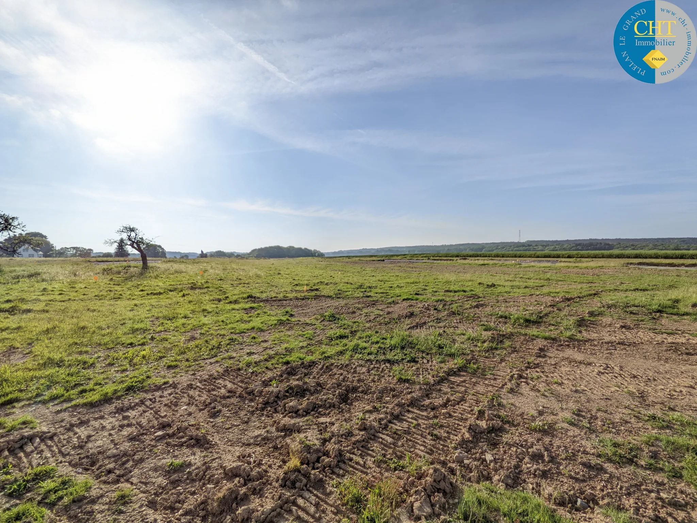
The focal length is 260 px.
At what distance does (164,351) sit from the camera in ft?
27.5

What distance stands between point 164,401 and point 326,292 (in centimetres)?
1298

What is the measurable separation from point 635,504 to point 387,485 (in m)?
3.07

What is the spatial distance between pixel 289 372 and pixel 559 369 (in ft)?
23.9

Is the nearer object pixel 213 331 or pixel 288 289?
pixel 213 331

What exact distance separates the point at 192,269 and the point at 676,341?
38149 millimetres

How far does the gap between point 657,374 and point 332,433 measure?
831 centimetres

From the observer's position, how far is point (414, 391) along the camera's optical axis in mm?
5945

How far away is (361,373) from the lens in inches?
271

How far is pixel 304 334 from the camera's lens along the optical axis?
9.79 m

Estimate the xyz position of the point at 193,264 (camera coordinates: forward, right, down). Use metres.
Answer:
(39.34, -23.71, 0.49)

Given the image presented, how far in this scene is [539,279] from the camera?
23.2 m

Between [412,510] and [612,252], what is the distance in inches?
3165

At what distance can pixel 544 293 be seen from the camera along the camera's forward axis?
53.7ft

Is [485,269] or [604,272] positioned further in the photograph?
[485,269]

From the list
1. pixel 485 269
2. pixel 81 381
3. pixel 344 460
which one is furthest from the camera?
pixel 485 269

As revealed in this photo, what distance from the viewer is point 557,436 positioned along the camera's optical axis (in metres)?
4.45

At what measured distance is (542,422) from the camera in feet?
15.7

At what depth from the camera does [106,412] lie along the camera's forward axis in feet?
17.5

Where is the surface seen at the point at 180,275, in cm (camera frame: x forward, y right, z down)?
(2567, -1669, 144)

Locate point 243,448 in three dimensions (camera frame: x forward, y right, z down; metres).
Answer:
(4.36, -1.77, 3.17)

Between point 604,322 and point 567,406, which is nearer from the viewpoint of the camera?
point 567,406

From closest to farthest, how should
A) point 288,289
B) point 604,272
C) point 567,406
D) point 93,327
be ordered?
point 567,406 → point 93,327 → point 288,289 → point 604,272
